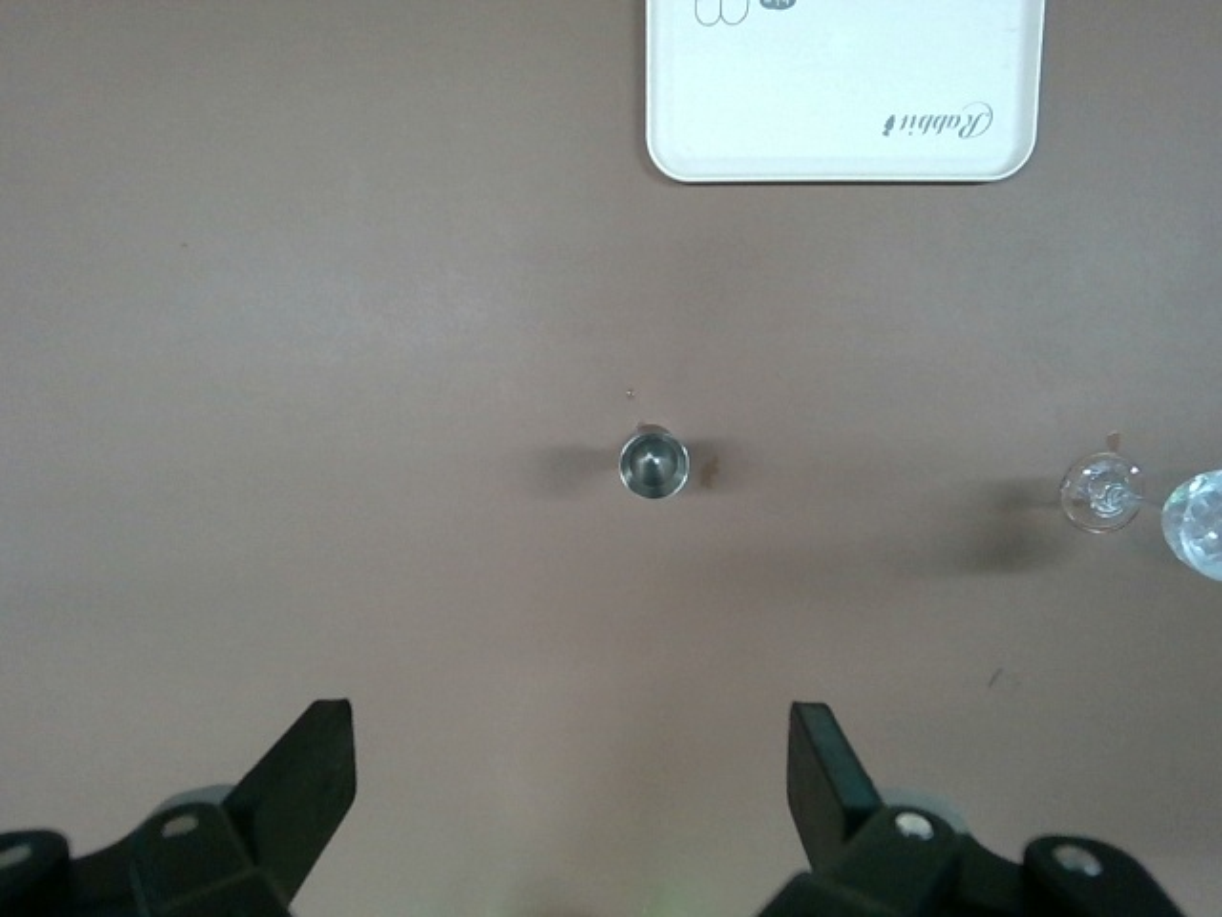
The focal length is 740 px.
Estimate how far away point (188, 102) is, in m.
0.59
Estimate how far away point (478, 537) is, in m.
0.64
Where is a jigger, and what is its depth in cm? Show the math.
Pixel: (653, 465)
Edge pixels: (628, 439), (679, 490)
Size in pixels = sqrt((679 - 628)**2 + (490 - 439)**2) = 72 px
Actual size ~ 5.1 cm
Depth = focal length * actual size / size in pixels = 740 * 5.1 / 72 = 52.4 cm
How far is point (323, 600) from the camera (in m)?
0.64
